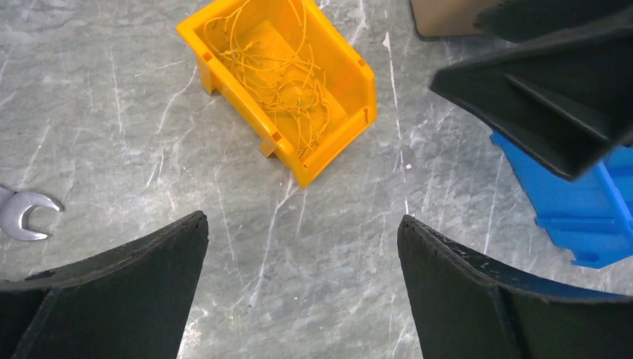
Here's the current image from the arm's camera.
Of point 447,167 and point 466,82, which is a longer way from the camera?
Point 447,167 lies farther out.
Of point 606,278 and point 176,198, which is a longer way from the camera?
Point 606,278 lies farther out.
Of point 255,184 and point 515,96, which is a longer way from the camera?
Point 255,184 lies farther out.
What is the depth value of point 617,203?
That's 34.9 cm.
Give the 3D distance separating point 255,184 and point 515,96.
Approximately 26.0 cm.
